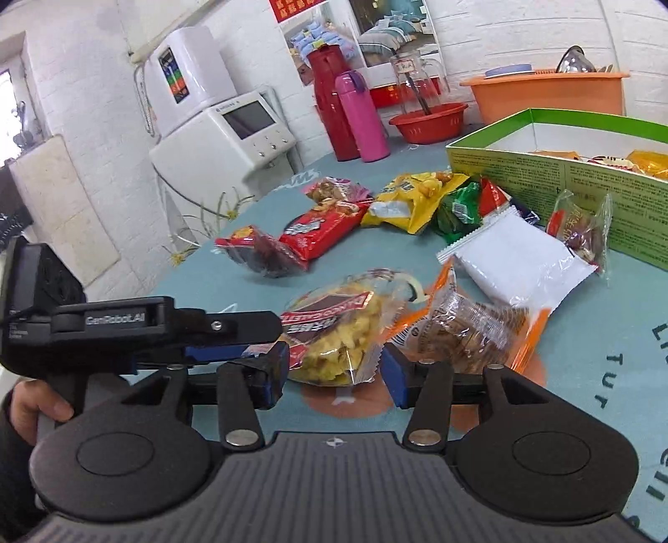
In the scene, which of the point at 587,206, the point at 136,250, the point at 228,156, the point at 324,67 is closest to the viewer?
the point at 587,206

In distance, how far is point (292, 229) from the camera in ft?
1.217

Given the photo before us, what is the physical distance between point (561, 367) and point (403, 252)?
17.8 centimetres

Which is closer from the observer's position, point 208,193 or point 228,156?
point 228,156

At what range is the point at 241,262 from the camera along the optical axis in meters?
0.316

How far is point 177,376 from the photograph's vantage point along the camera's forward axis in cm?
7.7

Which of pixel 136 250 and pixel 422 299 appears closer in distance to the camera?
pixel 422 299

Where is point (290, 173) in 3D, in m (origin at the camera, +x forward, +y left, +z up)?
(0.930, 0.144, 0.306)

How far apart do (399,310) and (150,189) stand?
1101 mm

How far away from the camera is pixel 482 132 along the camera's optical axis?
1.001 ft

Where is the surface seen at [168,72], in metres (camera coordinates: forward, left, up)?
(0.659, 0.484, 0.571)

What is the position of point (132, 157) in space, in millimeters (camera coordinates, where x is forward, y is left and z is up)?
(885, 730, 412)

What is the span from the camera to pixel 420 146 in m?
0.580

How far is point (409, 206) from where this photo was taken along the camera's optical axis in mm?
288

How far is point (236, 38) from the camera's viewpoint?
71.9 cm

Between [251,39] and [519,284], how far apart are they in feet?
3.133

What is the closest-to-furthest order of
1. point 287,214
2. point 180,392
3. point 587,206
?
point 180,392 → point 587,206 → point 287,214

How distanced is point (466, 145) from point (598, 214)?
0.174 meters

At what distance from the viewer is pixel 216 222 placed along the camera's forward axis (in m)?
0.907

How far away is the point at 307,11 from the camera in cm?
59.1

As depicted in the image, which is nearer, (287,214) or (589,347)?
(589,347)

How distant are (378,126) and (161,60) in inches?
26.35

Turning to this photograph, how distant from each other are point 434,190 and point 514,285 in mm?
140
